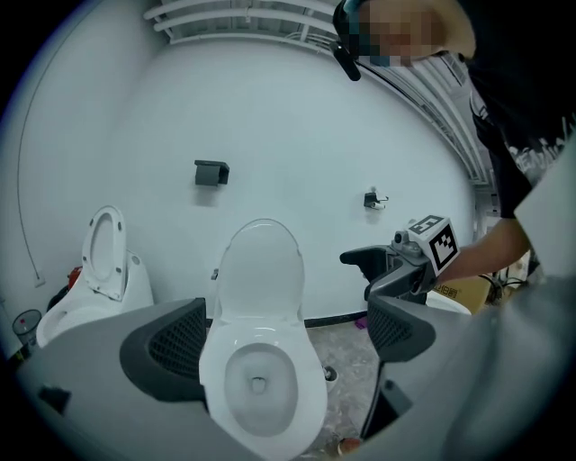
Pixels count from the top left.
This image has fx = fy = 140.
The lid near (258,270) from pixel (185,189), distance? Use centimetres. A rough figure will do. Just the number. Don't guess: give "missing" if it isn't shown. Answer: 67
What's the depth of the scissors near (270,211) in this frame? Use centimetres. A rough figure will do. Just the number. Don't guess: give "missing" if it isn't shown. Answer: missing
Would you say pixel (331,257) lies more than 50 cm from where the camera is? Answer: Yes
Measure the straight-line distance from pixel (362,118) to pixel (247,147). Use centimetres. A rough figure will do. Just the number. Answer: 102
